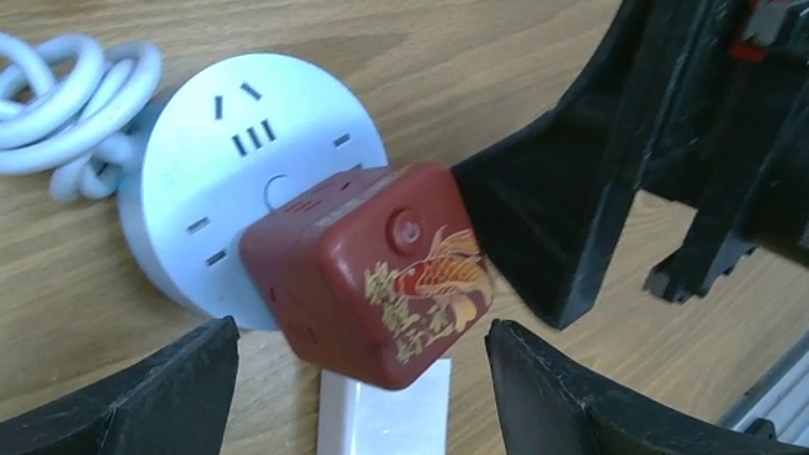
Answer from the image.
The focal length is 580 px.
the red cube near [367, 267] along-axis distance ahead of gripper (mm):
19
